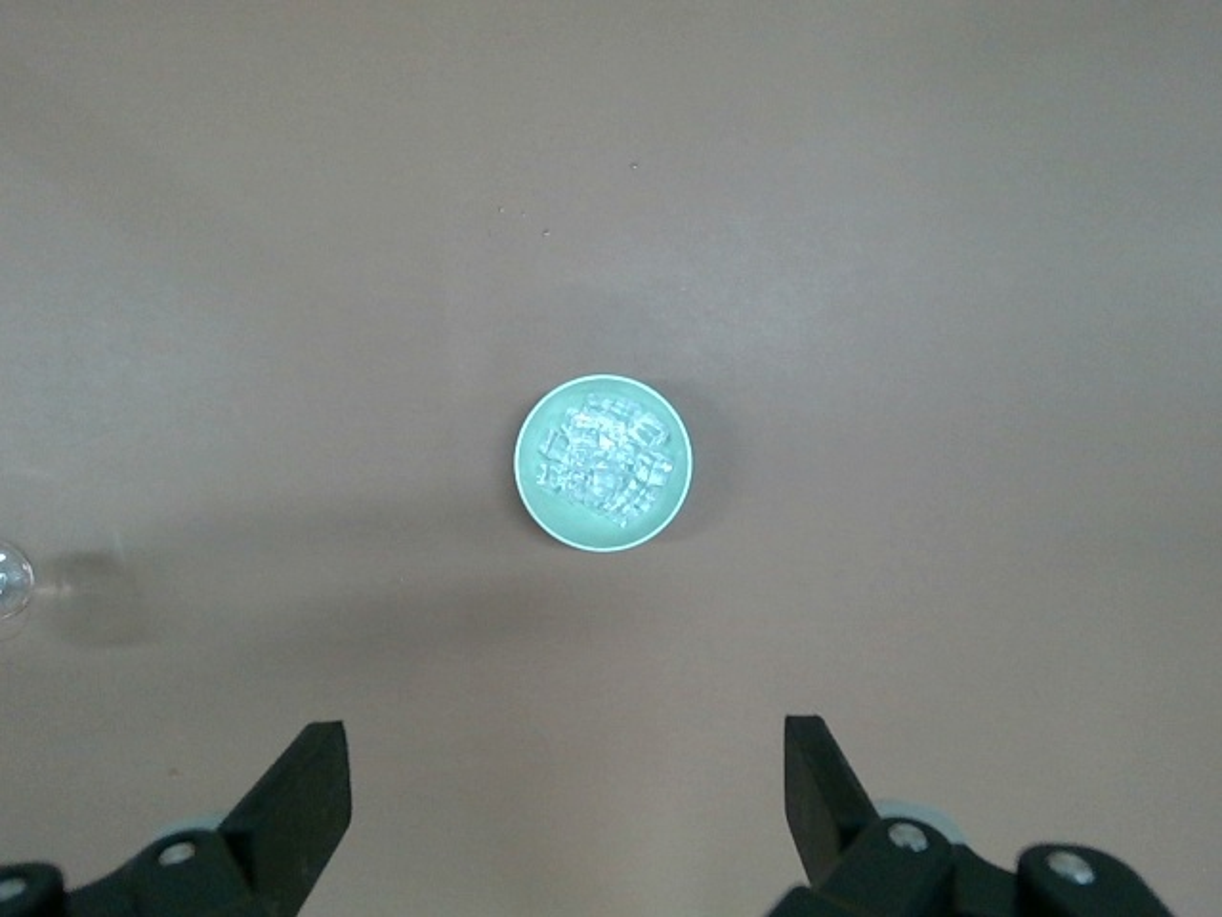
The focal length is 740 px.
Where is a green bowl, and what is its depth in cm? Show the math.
Location: (569, 524)
Edges: (514, 463), (692, 463)
Size in pixels = 692 − 514 = 178 px
Actual size ≈ 13.8 cm
Depth = focal length × actual size / size in pixels = 740 × 13.8 / 178 = 57.4 cm
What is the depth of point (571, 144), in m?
0.59
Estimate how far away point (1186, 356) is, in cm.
60.9
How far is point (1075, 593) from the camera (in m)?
0.63
